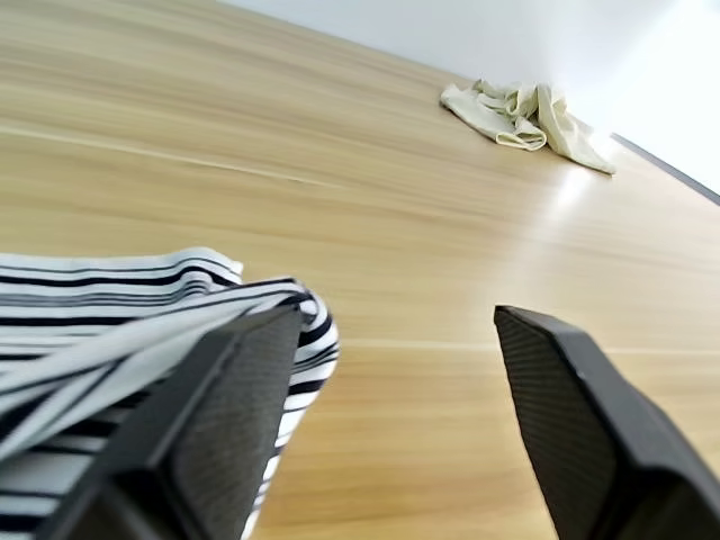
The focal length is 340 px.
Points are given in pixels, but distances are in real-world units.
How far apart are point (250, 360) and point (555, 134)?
550 millimetres

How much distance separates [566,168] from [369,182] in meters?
0.34

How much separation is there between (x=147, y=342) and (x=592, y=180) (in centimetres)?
52.4

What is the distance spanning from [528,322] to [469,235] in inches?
6.50

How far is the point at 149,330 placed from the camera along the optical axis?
0.09 meters

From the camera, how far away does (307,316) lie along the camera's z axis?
115 millimetres

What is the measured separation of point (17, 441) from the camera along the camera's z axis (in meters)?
0.08

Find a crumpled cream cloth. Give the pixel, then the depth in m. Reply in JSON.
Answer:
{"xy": [529, 113], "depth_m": 0.496}

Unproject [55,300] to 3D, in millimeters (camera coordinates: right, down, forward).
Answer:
(-96, 3, 105)

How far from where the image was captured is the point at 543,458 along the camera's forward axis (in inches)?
2.85

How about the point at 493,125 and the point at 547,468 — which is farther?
the point at 493,125

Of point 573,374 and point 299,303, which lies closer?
point 573,374

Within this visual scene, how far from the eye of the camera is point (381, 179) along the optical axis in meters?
0.26

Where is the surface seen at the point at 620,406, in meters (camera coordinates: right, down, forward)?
(0.042, 0.019, 0.056)

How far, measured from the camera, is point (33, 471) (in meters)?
0.08

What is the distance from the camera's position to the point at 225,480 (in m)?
0.06

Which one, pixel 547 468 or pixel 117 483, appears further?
pixel 547 468

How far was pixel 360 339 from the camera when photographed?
0.14 metres
